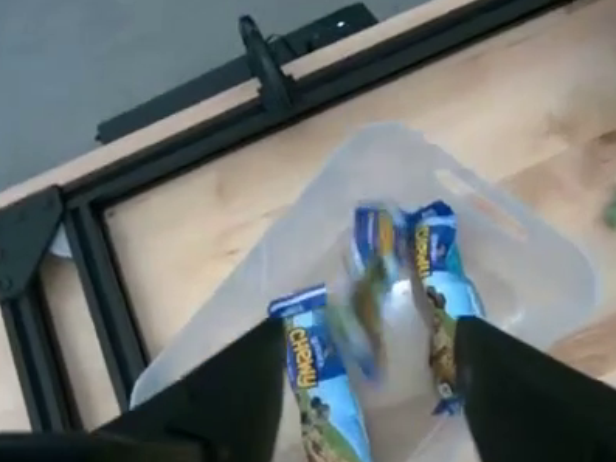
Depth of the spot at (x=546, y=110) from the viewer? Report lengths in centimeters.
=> Depth: 32.7 centimeters.
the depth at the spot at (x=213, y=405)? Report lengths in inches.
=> I'd estimate 2.6 inches.
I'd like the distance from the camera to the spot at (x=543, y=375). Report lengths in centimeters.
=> I'd say 7.4 centimeters.
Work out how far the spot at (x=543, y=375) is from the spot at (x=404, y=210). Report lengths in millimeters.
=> Estimated: 215 millimeters.
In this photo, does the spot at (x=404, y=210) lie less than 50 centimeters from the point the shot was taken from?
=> yes
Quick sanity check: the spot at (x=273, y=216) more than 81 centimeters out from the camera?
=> no
